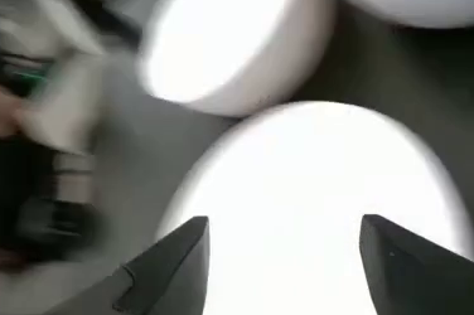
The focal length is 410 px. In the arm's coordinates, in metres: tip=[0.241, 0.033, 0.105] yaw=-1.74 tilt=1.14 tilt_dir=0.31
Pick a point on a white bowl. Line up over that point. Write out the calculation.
White bowl: pixel (313, 206)
Spot straight below the gripper: (444, 302)
Error right in the image ≈ -0.060 m
Error up in the image ≈ 0.067 m
Image right, in the arm's axes = (cos(yaw), sin(yaw)) = (cos(-1.74), sin(-1.74)) = (-0.168, -0.986)
Image up, in the arm's axes = (-sin(yaw), cos(yaw)) = (0.986, -0.168)
Move = error right × image right + error up × image up = -0.060 × (-0.168, -0.986) + 0.067 × (0.986, -0.168) = (0.076, 0.048) m
Target = tip + move = (0.241, 0.033) + (0.076, 0.048) = (0.317, 0.081) m
Distance to move = √(0.076² + 0.048²) = 0.090 m
Already lined up (within 0.02 m)? 0.090 ≥ 0.02, so no
